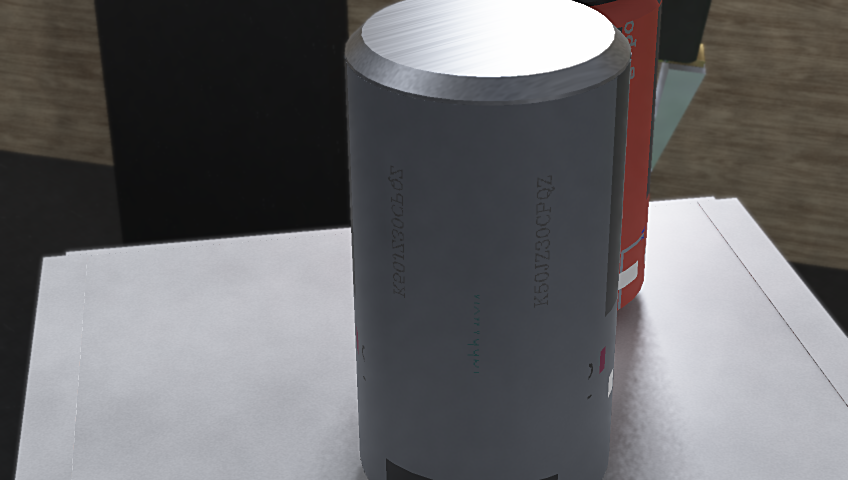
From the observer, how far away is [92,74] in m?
3.516

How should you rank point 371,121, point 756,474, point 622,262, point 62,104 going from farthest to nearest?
point 62,104
point 622,262
point 756,474
point 371,121

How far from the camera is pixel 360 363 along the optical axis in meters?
0.375

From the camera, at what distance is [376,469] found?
0.381 m

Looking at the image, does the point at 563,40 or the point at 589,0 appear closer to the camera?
the point at 563,40

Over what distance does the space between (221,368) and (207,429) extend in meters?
0.031

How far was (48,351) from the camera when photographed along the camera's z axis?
453mm

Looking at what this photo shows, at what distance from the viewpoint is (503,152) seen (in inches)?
12.71

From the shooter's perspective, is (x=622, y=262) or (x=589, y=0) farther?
(x=622, y=262)

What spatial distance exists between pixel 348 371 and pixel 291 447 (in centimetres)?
4.0

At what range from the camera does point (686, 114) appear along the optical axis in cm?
307.9

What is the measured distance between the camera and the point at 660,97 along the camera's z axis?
1.045 meters

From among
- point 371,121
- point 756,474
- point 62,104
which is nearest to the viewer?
point 371,121

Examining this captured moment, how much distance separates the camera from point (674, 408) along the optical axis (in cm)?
42.3

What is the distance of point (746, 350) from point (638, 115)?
0.079 meters

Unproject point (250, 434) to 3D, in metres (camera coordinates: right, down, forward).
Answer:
(-0.048, 0.054, 0.414)

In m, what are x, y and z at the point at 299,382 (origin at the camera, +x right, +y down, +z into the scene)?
(-0.036, 0.042, 0.437)

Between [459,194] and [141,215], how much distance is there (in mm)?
2737

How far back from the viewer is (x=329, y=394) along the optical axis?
1.416ft

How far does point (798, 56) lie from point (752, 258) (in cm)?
255.4

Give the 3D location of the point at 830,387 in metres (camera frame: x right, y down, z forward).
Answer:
(0.117, 0.042, 0.432)

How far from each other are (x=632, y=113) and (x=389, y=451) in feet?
0.414
